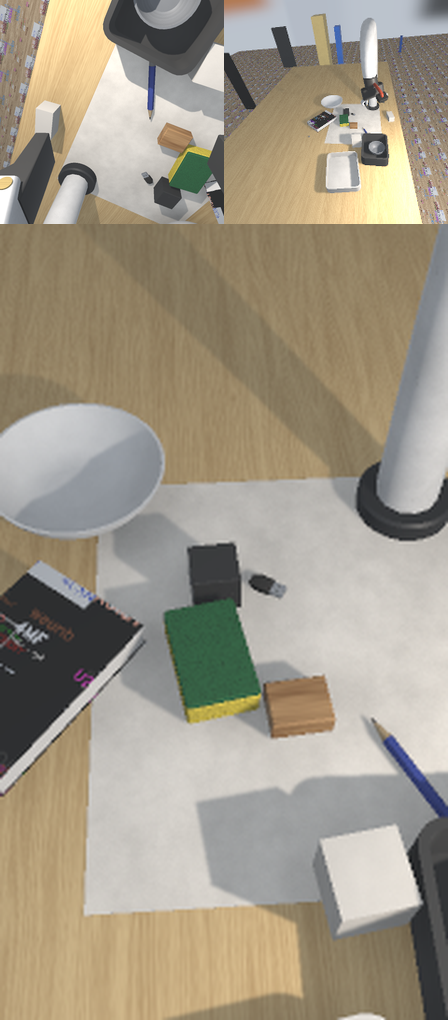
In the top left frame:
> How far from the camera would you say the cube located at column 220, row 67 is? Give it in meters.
That's 0.246 meters.
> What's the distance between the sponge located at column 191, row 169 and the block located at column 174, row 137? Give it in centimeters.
Around 7.4 centimeters, point to point.
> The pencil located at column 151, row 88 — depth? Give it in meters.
I'd say 0.318 meters.
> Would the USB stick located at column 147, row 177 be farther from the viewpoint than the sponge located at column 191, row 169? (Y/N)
Y
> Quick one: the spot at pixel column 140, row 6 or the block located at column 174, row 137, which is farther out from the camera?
The block located at column 174, row 137, it's more distant.
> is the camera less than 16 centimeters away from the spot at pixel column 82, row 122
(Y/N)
N
